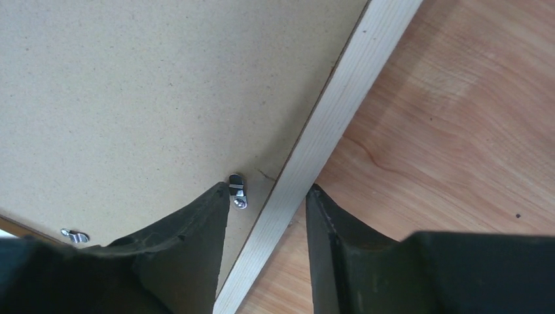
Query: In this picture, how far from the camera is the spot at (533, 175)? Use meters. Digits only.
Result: 0.127
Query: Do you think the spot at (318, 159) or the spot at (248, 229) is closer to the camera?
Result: spot at (318, 159)
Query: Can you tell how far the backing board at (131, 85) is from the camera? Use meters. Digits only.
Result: 0.136
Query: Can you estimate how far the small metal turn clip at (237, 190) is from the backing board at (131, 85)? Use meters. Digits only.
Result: 0.074
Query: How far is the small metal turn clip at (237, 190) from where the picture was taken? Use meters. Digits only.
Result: 0.150
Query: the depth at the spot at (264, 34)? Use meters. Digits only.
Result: 0.114
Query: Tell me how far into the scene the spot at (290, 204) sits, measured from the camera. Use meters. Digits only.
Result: 0.140
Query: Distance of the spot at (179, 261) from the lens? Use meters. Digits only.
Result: 0.077
